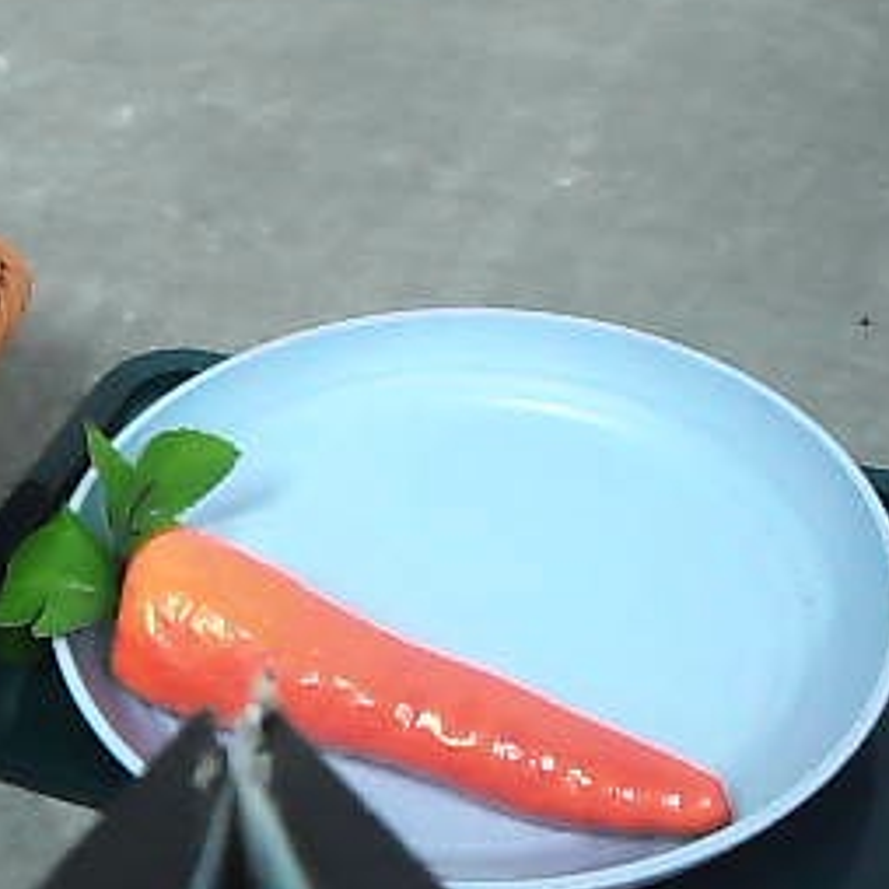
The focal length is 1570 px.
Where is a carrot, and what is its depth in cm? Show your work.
Pixel: (211, 617)
Edges: (123, 590), (628, 831)
Size in the image = sqrt((628 - 123)**2 + (831 - 590)**2) = 560 px
True size ~ 11.8 cm
Distance = focal length * true size / size in the image = 1570 * 11.8 / 560 = 33.1 cm
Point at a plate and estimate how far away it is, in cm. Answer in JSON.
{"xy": [575, 505], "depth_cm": 40.9}
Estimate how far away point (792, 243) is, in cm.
51.0
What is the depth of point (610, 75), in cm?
61.1
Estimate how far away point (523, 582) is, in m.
0.392
